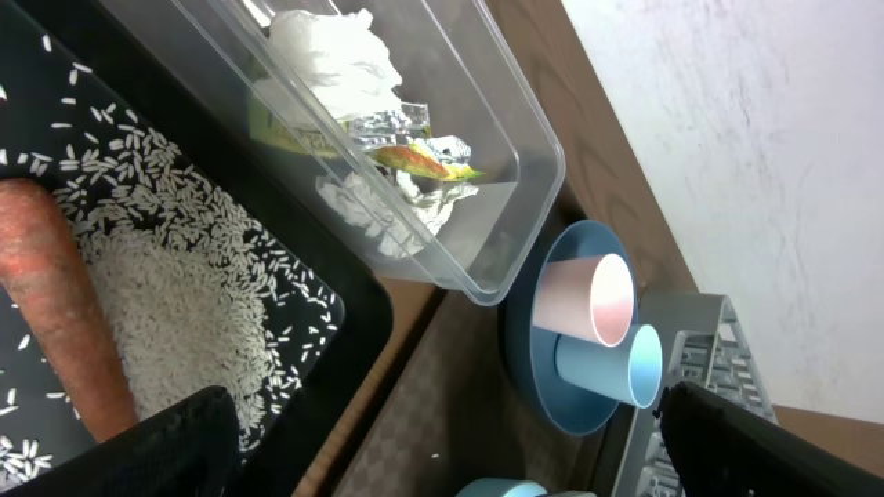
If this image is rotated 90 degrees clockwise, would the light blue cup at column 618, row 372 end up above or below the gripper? Below.
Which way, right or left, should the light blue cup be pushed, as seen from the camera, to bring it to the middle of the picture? Left.
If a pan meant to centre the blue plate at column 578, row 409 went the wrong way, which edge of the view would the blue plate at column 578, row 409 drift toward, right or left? Right.
